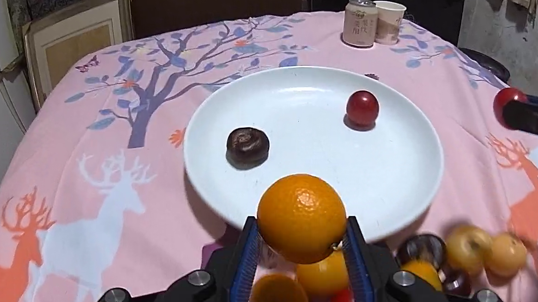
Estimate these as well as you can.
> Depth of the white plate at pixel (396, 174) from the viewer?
Approx. 27.1 cm.
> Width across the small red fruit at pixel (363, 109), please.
Approx. 3.6 cm.
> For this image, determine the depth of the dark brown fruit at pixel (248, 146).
Approx. 26.3 cm.
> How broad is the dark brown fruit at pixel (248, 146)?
Approx. 4.0 cm.
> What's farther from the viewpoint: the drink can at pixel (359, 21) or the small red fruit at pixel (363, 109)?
The drink can.
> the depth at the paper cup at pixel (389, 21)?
Approx. 51.2 cm.
